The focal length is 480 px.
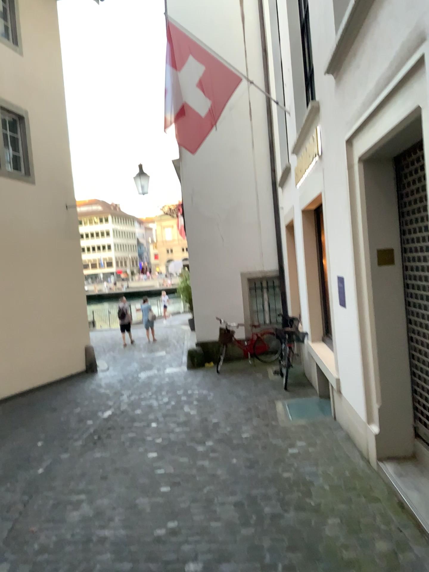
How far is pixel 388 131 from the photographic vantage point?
9.53 feet

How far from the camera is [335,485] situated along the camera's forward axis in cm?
360

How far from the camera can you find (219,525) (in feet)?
10.3

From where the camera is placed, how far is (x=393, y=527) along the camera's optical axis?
284 cm

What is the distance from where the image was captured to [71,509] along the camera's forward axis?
3627 millimetres

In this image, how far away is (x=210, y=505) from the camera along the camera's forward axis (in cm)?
345

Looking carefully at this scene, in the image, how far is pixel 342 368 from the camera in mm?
4234

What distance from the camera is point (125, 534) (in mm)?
3189

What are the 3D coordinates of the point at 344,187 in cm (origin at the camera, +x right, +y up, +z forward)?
(101, 71, 370)

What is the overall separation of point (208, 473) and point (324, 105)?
3393 mm

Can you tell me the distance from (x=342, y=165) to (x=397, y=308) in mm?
1174

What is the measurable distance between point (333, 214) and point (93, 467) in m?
3.09

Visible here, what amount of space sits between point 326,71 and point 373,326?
213cm

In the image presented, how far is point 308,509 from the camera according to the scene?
10.6 ft

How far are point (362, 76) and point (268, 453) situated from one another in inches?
128

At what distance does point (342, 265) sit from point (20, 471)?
338cm

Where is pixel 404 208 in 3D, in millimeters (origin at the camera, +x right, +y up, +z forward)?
(1404, 529, 3521)

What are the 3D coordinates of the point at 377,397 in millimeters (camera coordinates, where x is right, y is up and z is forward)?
(1285, -924, 3750)
